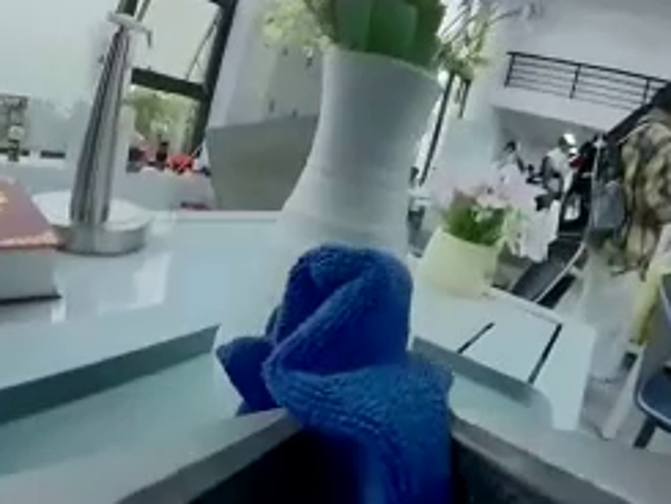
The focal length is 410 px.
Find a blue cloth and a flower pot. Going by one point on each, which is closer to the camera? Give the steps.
Blue cloth: at (330, 360), depth: about 8.6 cm
Flower pot: at (453, 267), depth: about 57.5 cm
Comparison: 8.6 < 57.5
Closer to the camera: blue cloth
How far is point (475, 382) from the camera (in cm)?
33.7
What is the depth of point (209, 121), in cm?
346.4
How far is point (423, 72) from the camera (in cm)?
17.8
